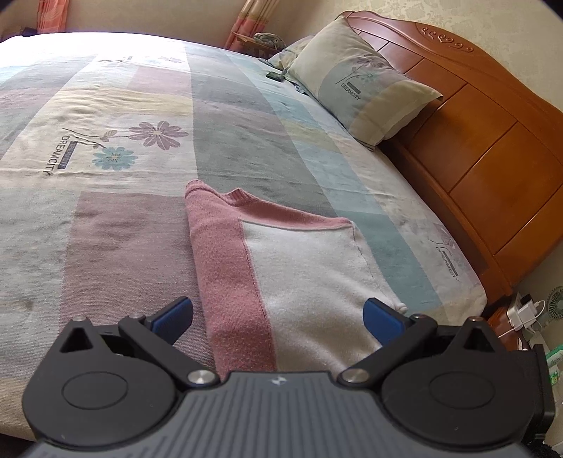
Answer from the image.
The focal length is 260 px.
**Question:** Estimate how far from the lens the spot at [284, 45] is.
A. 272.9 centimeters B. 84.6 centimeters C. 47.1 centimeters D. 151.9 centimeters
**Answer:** D

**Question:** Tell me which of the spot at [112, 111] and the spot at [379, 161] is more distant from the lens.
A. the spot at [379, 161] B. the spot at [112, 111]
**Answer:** A

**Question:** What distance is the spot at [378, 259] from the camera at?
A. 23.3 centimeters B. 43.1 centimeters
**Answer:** B

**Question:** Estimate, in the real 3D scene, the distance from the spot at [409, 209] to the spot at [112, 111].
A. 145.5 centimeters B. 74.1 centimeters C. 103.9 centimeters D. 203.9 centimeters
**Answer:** B

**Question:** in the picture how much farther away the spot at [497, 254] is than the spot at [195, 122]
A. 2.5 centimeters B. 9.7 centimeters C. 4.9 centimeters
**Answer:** B

